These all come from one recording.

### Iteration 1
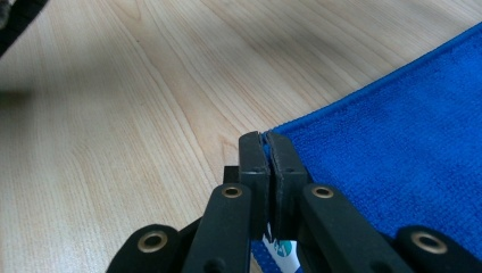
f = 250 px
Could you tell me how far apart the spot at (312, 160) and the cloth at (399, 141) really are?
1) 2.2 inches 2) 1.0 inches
1

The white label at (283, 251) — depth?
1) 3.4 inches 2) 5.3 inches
1

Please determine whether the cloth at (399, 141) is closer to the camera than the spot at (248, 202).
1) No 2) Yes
1

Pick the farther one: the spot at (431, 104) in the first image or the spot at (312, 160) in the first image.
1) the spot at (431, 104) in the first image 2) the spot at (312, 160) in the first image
1


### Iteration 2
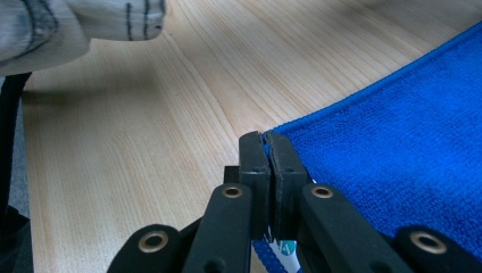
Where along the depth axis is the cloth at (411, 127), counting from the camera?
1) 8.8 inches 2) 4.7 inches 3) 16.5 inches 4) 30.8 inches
2


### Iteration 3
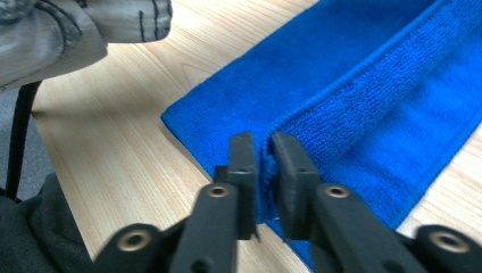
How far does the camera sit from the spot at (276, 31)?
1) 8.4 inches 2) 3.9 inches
1

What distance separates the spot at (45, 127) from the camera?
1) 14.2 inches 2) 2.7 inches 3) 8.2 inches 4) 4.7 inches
3

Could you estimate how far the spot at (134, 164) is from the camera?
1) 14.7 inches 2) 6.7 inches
2

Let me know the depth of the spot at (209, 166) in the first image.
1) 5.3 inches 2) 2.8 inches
1


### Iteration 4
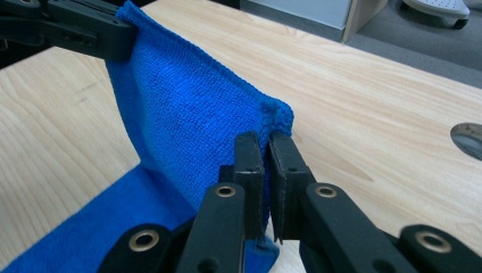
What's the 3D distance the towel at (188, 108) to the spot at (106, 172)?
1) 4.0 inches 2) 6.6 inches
2

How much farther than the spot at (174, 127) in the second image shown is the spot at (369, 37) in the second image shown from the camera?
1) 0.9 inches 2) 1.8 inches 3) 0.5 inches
1

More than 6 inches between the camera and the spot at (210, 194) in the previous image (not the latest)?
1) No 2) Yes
1

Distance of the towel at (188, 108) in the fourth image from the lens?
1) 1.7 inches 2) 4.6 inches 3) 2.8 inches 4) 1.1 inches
2

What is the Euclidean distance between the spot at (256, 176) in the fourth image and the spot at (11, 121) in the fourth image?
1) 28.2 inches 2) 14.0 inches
2

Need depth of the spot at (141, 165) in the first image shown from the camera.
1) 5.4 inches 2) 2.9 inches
1

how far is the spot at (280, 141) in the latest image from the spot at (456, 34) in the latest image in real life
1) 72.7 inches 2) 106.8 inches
1

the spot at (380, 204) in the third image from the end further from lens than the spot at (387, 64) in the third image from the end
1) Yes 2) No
2

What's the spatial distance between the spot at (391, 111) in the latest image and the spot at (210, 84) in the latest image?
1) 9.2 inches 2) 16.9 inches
1

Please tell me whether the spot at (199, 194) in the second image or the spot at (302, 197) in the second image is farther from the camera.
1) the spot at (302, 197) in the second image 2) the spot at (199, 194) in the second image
2

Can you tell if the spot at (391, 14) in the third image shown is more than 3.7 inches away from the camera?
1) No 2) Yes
2

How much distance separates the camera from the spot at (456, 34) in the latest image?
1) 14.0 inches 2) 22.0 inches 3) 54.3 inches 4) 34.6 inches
3

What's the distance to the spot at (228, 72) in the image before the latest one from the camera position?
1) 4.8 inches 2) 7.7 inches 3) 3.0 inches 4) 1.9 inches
2

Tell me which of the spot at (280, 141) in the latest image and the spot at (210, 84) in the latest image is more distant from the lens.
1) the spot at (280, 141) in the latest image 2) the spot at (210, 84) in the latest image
2

